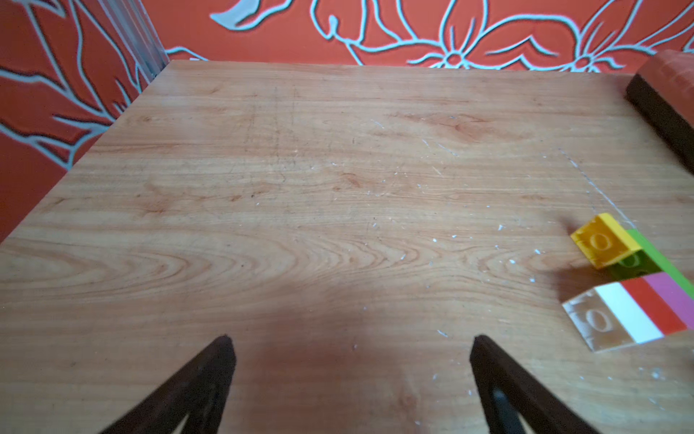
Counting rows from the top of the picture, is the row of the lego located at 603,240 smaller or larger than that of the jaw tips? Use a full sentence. The row number is smaller for the lego located at 603,240.
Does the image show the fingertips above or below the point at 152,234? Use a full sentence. In the image, the fingertips are below the point at 152,234.
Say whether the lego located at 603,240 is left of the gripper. no
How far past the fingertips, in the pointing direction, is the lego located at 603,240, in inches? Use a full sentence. In the gripper's forward direction, the gap from the tips to the lego located at 603,240 measures 3.9 inches.
